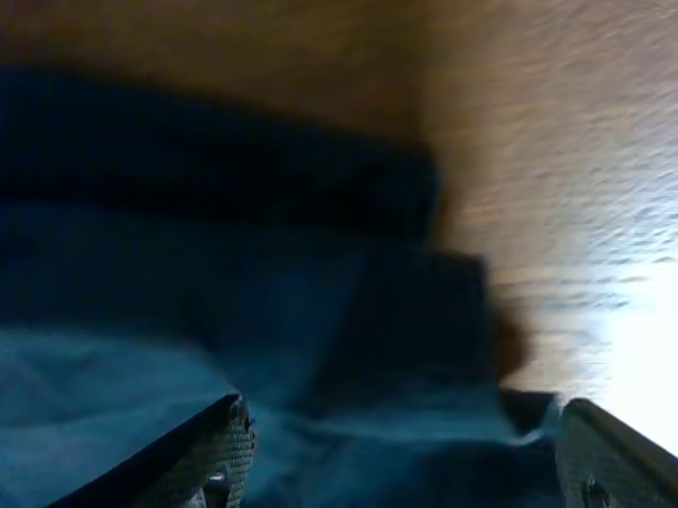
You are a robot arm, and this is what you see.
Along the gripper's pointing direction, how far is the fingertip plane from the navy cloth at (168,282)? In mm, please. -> 57 mm
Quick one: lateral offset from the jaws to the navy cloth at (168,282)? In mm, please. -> Left by 76 mm
